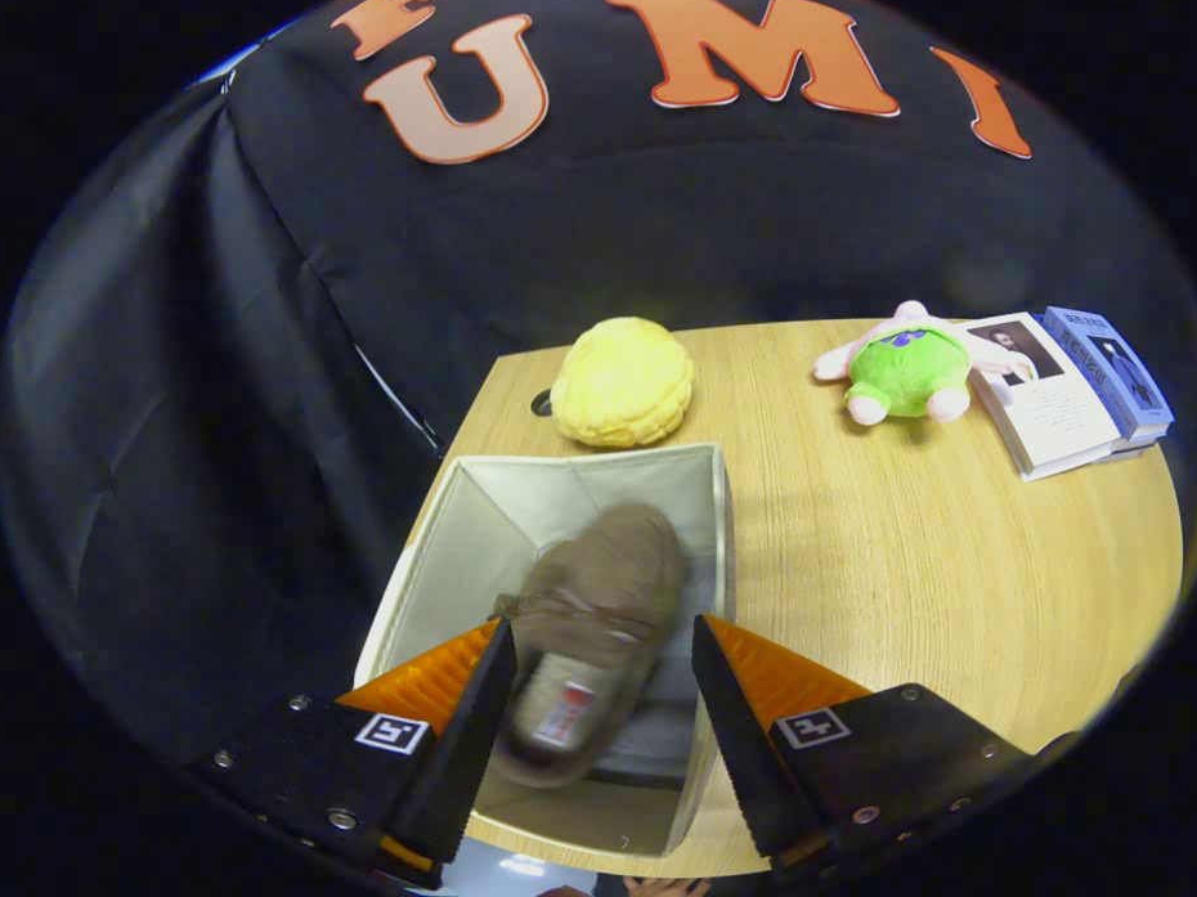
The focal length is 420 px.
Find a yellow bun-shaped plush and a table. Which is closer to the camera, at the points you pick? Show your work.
Yellow bun-shaped plush: pixel (622, 382), depth ≈ 40.5 cm
Table: pixel (927, 563), depth ≈ 28.4 cm
Depths: 28.4 < 40.5
Closer: table
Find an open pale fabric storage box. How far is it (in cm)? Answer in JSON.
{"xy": [438, 550], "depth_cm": 26.2}
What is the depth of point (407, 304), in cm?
73.5
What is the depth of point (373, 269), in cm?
67.1
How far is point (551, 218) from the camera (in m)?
0.557
